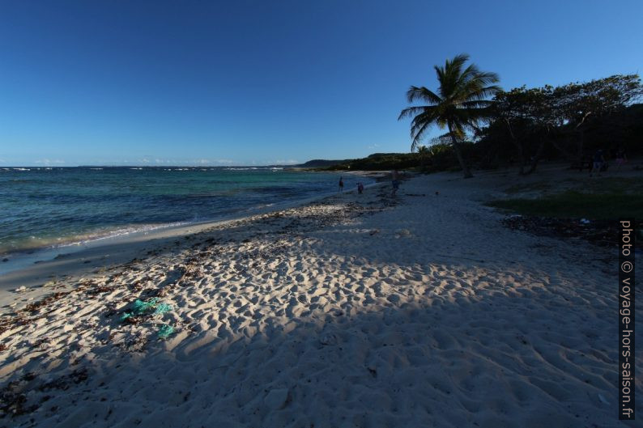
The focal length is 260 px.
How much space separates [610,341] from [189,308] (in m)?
6.27

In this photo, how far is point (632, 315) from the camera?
12.6ft

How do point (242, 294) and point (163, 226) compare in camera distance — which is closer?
point (242, 294)

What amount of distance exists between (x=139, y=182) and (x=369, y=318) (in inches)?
2050

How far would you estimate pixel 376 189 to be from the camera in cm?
2714

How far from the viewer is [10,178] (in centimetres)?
5169

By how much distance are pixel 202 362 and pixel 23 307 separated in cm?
493

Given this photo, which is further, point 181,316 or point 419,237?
point 419,237

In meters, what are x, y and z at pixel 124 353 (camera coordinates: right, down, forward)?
(-2.77, 1.96, 3.71)

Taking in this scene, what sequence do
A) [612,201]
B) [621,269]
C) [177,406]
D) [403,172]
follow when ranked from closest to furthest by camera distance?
[177,406] < [621,269] < [612,201] < [403,172]

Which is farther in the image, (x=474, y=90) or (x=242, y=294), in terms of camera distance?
(x=474, y=90)

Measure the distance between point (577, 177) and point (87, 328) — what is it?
81.0 feet

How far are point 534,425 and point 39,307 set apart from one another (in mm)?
8110

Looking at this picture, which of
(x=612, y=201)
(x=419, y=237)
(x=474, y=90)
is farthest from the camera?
(x=474, y=90)

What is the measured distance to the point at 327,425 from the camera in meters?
2.45

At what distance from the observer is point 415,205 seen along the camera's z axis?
50.9 feet

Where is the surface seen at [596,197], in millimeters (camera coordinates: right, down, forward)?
(11634, -685, 11172)

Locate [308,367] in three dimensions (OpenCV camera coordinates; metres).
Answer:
(-0.15, 1.87, 3.21)

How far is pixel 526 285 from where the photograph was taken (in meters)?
5.04

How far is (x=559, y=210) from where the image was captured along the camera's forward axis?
10.5 meters

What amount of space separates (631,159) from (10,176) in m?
102

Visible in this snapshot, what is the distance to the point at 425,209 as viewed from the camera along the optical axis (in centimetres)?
1361

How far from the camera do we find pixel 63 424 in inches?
105
